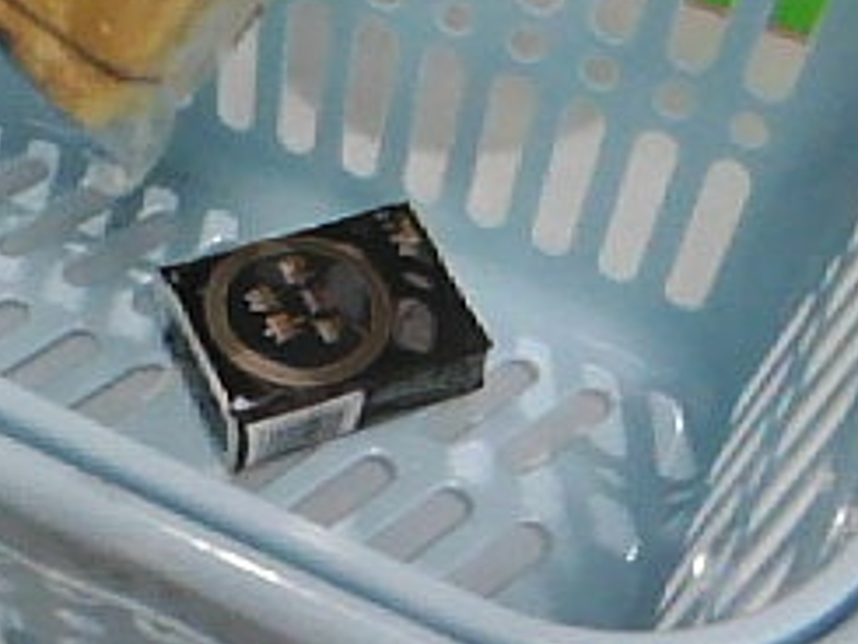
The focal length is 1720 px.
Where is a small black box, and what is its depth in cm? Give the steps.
Location: (309, 334)
Edges: (189, 372), (456, 288)
Span in pixels = sqrt((456 - 189)^2 + (372 - 288)^2) = 280 px
True span ≈ 7.4 cm
Distance from the camera = focal length * true span / span in pixels = 1720 * 7.4 / 280 = 45.5 cm
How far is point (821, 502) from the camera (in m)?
0.269
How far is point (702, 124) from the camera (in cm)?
40.9
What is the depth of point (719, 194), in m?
0.434
